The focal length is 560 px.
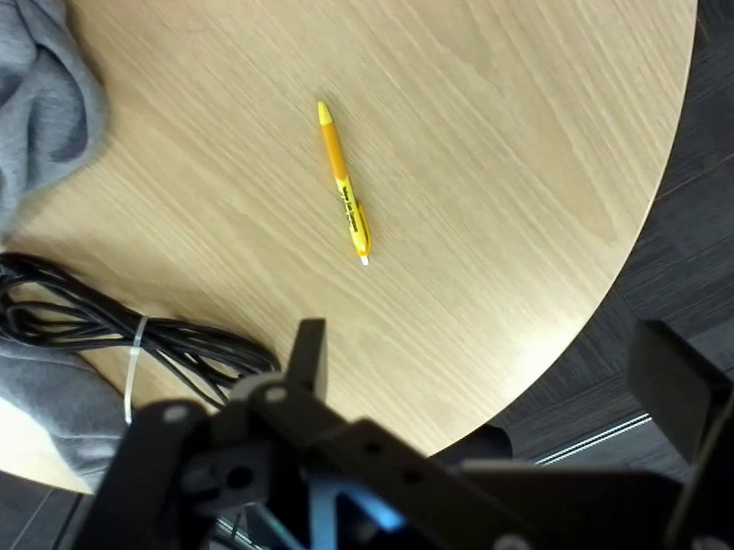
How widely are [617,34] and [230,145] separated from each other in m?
0.284

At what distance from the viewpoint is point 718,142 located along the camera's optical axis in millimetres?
1129

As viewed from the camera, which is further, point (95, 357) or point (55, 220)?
point (95, 357)

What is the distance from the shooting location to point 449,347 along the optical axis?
1.698ft

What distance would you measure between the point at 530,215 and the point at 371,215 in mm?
125

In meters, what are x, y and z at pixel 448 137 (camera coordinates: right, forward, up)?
(0.060, 0.415, 0.102)

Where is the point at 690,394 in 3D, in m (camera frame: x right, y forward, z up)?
(0.075, 0.129, -0.028)

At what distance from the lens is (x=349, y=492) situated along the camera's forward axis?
8.8cm

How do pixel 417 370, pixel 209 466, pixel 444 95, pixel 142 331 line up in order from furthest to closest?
pixel 417 370, pixel 142 331, pixel 444 95, pixel 209 466

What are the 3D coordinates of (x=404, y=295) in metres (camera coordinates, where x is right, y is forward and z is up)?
(0.032, 0.491, -0.018)

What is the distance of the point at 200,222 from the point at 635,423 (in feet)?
4.712

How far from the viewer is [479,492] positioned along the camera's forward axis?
0.079m

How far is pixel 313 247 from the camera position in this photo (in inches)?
18.64

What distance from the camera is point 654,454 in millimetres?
1578

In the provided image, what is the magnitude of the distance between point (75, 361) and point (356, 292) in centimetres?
28.8

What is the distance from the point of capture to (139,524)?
0.082 metres

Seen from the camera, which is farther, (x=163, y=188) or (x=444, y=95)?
(x=163, y=188)

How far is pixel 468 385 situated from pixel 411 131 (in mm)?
255

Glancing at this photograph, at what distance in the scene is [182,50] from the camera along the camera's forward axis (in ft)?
1.308

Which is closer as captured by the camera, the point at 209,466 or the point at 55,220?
the point at 209,466

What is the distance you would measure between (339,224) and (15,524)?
2184 millimetres

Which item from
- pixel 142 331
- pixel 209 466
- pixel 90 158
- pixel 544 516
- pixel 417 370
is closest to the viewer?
pixel 544 516

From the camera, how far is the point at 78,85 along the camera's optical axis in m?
0.378
